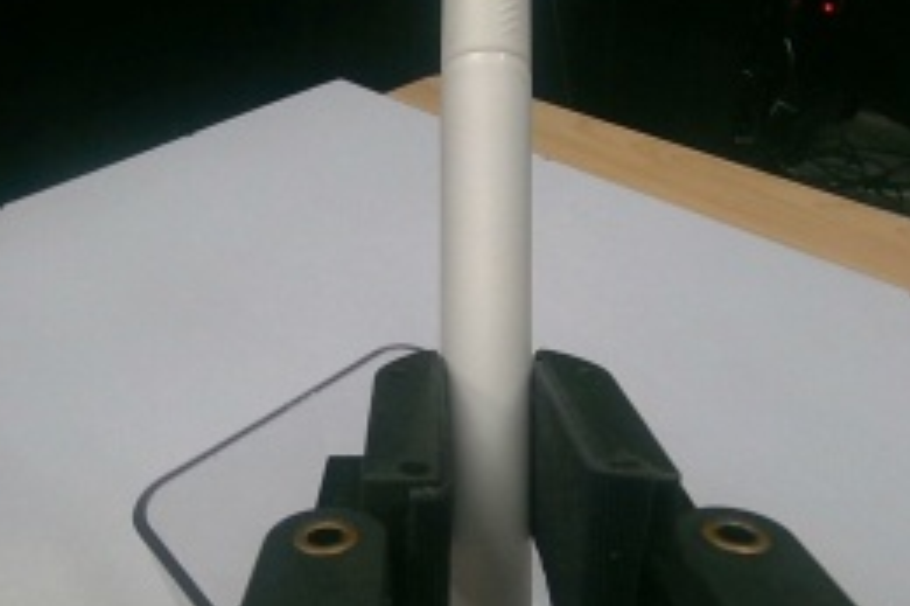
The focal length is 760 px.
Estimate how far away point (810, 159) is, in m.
1.90
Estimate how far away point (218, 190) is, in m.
0.44
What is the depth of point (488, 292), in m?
0.10
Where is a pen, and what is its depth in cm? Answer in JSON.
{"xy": [488, 299], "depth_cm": 9.5}
